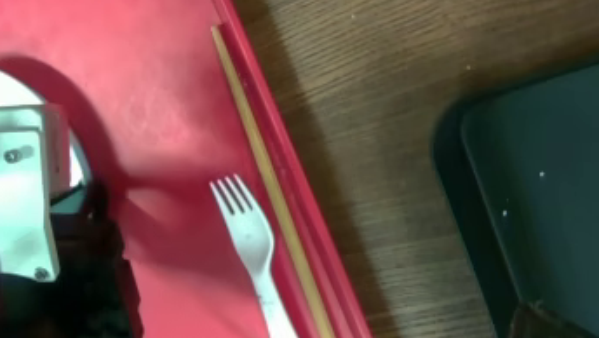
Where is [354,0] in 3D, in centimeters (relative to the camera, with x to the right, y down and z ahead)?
(2.7, -8.3, 27.7)

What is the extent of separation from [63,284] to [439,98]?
19.5 cm

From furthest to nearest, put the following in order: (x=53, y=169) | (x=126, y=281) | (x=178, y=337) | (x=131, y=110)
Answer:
(x=178, y=337) > (x=131, y=110) > (x=126, y=281) > (x=53, y=169)

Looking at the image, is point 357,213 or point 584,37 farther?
point 357,213

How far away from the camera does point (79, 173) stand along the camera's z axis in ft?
1.143

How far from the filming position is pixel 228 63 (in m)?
0.300

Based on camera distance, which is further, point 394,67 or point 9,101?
point 9,101

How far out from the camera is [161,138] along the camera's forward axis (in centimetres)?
32.8

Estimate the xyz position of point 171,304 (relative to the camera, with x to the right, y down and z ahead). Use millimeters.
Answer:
(-81, 84, 354)

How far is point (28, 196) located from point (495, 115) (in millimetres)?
209

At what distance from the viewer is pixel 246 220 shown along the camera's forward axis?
1.043ft

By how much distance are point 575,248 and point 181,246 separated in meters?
0.207

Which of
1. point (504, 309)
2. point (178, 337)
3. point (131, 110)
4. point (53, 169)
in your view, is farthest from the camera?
point (178, 337)

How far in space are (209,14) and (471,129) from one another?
14.6cm

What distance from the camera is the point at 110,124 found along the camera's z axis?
13.30 inches

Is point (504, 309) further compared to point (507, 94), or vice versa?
point (504, 309)

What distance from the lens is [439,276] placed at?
11.72 inches

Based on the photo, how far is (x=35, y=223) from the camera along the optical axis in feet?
0.755

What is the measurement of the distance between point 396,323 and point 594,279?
0.312ft

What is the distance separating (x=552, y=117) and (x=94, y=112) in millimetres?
251

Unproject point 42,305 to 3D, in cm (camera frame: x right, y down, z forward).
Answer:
(-11.1, 5.9, 23.8)

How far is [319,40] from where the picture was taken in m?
0.287

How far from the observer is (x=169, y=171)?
1.089 feet
